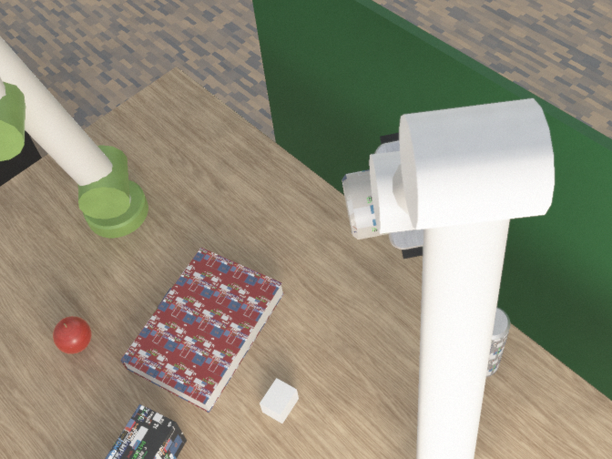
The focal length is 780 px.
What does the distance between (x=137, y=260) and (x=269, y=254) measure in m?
0.233

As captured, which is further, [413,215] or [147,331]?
[147,331]

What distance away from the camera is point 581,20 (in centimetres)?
256.0

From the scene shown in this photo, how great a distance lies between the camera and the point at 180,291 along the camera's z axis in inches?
49.79

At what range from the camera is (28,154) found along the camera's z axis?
7.632ft

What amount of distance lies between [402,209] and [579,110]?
1.809 metres

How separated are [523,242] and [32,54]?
1940mm

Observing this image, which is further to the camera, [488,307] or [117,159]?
[117,159]

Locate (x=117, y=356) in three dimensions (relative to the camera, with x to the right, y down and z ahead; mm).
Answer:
(-305, 206, 1243)

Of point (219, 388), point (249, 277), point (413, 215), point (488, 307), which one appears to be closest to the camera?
point (413, 215)

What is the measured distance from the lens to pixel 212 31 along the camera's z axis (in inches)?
105.59

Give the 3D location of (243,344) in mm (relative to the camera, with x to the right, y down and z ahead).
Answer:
(-98, 180, 1208)

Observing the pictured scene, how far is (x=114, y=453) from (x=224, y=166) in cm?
58.8

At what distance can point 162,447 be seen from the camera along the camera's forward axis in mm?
1077

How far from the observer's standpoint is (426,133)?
1.610ft

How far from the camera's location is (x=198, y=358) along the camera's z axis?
1.193m

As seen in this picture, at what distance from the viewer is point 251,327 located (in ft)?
3.994
